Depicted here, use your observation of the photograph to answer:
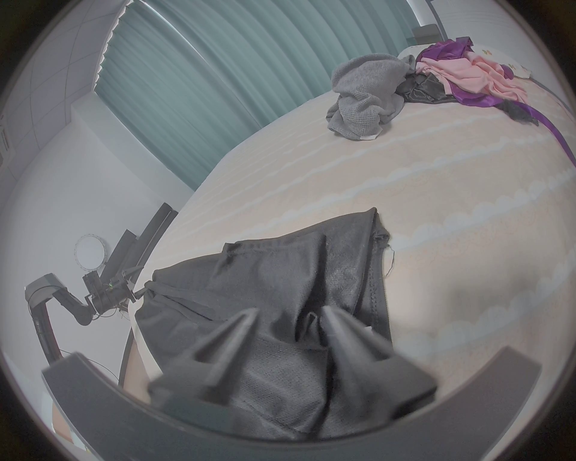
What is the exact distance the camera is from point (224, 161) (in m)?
1.045

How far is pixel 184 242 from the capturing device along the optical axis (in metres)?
0.423

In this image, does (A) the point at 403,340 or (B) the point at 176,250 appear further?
(B) the point at 176,250

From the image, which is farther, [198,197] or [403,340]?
[198,197]

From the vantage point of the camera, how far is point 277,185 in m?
0.275

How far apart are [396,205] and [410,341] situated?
111 mm

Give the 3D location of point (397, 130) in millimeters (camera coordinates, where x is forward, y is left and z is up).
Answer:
(182, -169, 154)

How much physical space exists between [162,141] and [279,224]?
2.501 metres

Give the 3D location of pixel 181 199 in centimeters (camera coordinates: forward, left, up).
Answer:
(212.1, 166.6, 49.5)

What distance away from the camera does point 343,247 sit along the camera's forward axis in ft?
0.408

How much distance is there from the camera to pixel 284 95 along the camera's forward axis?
1.085 m

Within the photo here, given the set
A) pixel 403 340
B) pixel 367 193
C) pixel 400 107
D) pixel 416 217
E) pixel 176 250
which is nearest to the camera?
pixel 403 340

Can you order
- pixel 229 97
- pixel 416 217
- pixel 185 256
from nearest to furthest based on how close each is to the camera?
pixel 416 217 → pixel 185 256 → pixel 229 97

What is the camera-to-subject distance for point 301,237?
16.2 centimetres

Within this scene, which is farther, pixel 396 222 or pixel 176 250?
pixel 176 250

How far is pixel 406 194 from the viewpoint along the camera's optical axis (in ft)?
0.403

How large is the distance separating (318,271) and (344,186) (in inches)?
4.32

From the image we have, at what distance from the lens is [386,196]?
0.444 ft

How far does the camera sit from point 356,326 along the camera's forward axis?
0.254 feet

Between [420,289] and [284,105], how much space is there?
1.587 metres

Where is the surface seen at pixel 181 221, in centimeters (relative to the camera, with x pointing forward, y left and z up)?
(65.3, 50.9, 4.4)

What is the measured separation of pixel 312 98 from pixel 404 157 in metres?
1.392

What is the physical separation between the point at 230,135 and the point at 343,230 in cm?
184.2
